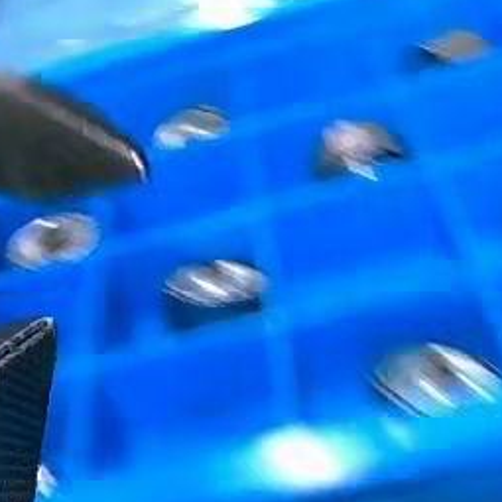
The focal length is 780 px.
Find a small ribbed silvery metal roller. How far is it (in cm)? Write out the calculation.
Position in the image: (434, 378)
Opposite edges: (378, 393), (487, 365)
Size in pixels = sqrt((487 - 378)^2 + (393 - 365)^2) = 113 px
Physical size: about 2.8 cm
Distance = focal length * physical size / size in pixels = 780 * 2.8 / 113 = 19.3 cm
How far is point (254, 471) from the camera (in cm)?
15.6
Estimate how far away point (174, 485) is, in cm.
16.0
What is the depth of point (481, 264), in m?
0.202
